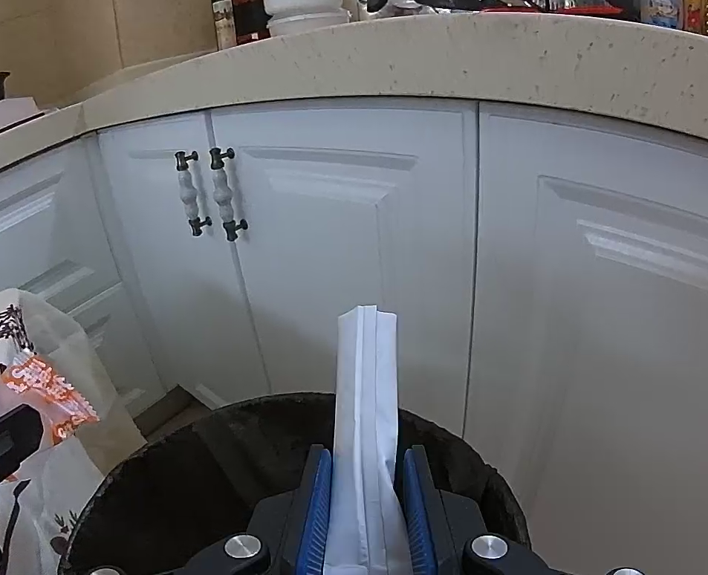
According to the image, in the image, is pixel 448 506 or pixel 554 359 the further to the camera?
pixel 554 359

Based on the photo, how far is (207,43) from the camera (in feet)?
3.02

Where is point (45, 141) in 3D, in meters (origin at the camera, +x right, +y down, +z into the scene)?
(-0.549, -0.280, 0.659)

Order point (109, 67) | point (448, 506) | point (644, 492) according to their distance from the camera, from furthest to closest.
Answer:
point (109, 67), point (644, 492), point (448, 506)

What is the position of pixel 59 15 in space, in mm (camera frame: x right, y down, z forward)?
(-806, -781, 905)

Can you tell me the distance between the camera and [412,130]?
35.7cm

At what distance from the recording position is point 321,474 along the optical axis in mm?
104

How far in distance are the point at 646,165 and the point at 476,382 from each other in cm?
26.5

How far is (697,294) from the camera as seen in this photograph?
0.832ft

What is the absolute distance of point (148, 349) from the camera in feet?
3.21

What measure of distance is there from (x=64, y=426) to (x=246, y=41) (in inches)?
37.70

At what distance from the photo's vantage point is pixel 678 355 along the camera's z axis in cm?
27.8

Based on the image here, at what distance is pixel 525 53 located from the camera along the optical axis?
245mm

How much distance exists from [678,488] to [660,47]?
1.174 ft

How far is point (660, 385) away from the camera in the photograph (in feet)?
0.97

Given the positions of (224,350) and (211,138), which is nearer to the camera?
(211,138)

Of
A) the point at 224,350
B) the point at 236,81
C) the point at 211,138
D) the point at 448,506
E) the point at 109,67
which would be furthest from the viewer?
the point at 109,67

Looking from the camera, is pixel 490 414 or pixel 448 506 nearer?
pixel 448 506

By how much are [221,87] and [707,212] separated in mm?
451

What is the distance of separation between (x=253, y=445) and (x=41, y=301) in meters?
0.35

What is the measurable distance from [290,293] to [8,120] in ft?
2.35

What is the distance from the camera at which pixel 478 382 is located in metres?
0.43

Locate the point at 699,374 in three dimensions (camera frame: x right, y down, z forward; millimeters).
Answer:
(260, 57, 270)
